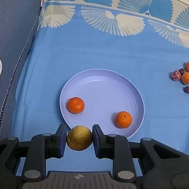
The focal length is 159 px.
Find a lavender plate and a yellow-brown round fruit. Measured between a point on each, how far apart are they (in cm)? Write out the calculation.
Lavender plate: at (106, 83), depth ~ 41.1 cm
Yellow-brown round fruit: at (78, 140), depth ~ 12.9 cm
Offset across the image ~ 8.9 cm
Depth offset = 41.1 - 12.9 = 28.2 cm
Total distance = sqrt(offset across the image**2 + depth offset**2) = sqrt(8.9**2 + 28.2**2) = 29.6 cm
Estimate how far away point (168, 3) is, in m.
0.569
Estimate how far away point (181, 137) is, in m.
0.336
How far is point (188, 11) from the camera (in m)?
0.574
